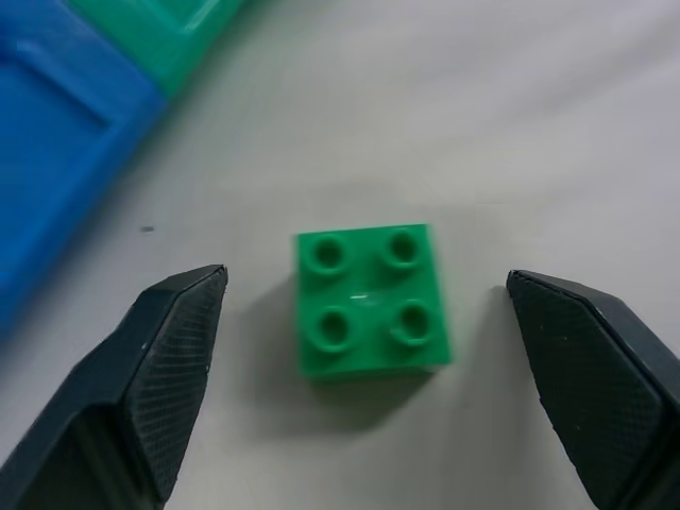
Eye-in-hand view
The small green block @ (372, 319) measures 3.1 cm across.
